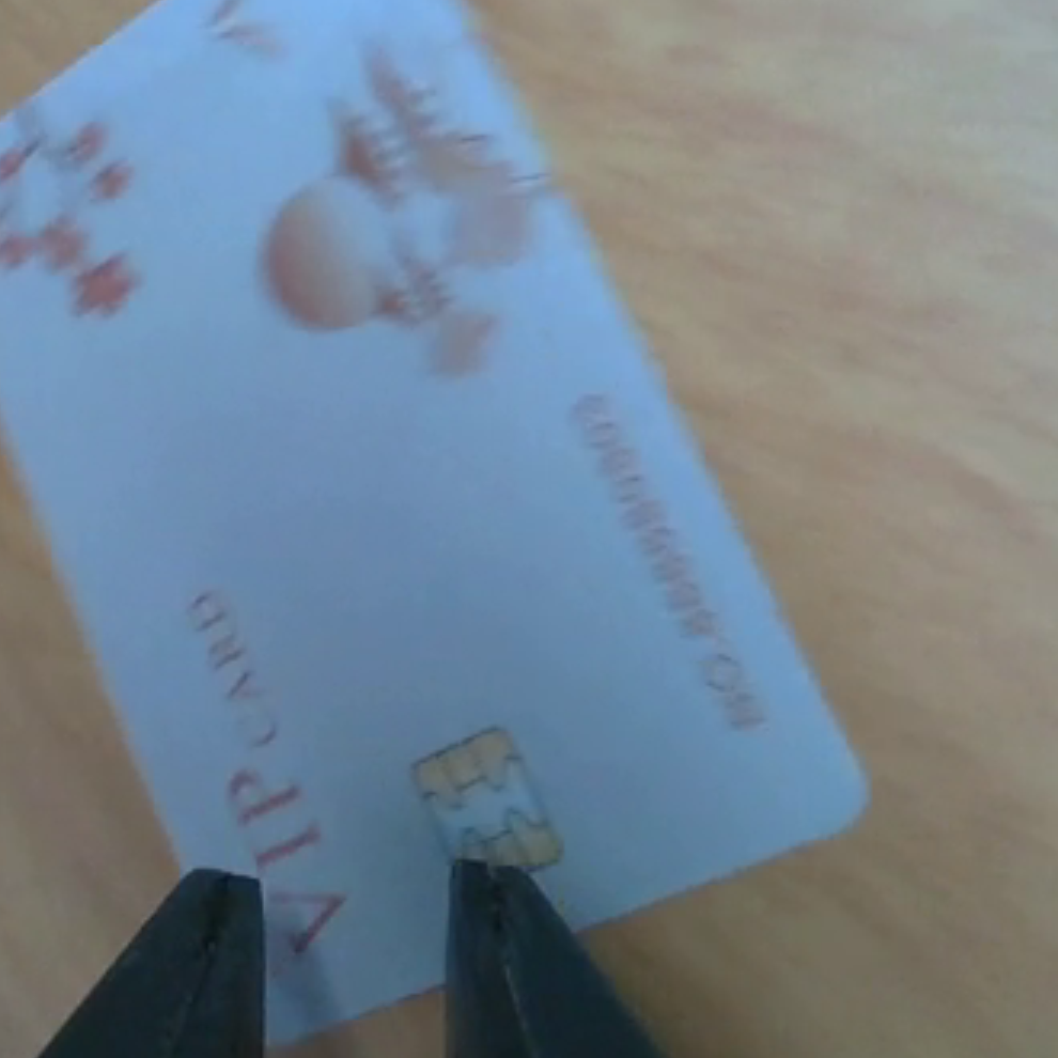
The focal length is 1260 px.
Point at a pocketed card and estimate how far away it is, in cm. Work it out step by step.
Pixel: (411, 578)
Endpoints: (125, 34), (574, 921)
Size in pixels = sqrt((574 - 125)^2 + (921 - 34)^2) = 994 px
Real size ≈ 8.4 cm
Depth = focal length * real size / size in pixels = 1260 * 8.4 / 994 = 10.6 cm
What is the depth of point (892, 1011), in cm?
8.6
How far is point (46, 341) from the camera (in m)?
0.11
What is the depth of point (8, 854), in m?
0.12
